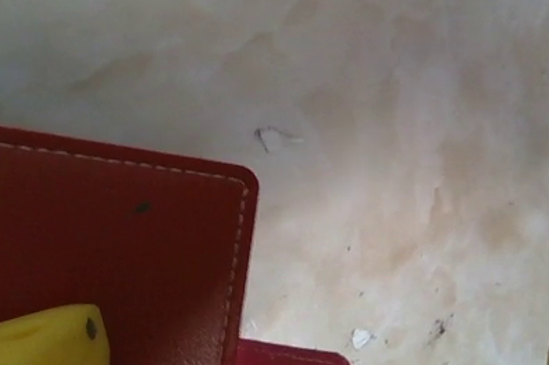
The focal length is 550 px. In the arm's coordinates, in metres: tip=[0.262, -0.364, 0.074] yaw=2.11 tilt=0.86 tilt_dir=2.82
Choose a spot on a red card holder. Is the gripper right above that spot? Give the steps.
Red card holder: pixel (14, 222)
Going straight down, the gripper lands at: (247, 307)
Error right in the image ≈ -0.042 m
Error up in the image ≈ 0.019 m
Image right, in the arm's axes = (cos(yaw), sin(yaw)) = (cos(2.11), sin(2.11)) = (-0.513, 0.858)
Image up, in the arm's axes = (-sin(yaw), cos(yaw)) = (-0.858, -0.513)
Move = error right * image right + error up * image up = -0.042 * (-0.513, 0.858) + 0.019 * (-0.858, -0.513) = (0.005, -0.046) m
Goal = tip + move = (0.262, -0.364) + (0.005, -0.046) = (0.267, -0.410) m
Length of the move = sqrt(0.005^2 + (-0.046)^2) = 0.046 m
Lined up (within 0.02 m)? 0.046 >= 0.02, so no
